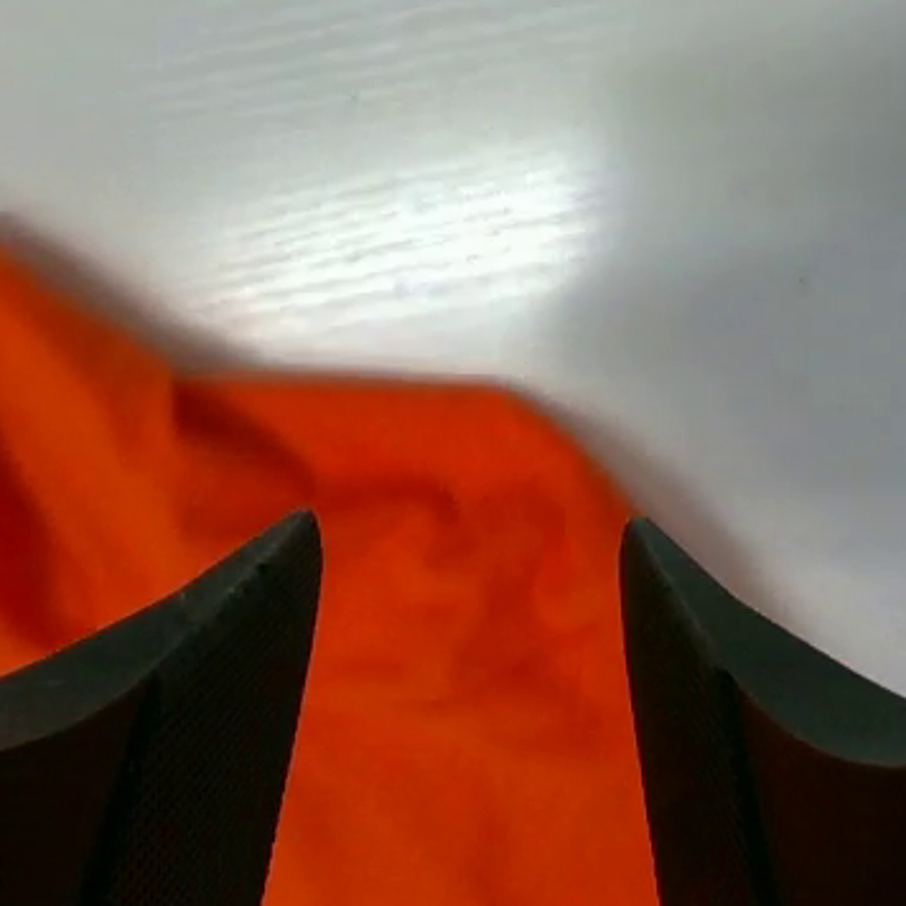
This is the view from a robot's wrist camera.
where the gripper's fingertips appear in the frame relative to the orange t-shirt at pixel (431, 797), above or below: Above.
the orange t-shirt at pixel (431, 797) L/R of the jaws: Left.
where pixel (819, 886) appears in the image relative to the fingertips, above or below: Below.
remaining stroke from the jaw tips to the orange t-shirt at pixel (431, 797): 1.0 centimeters.
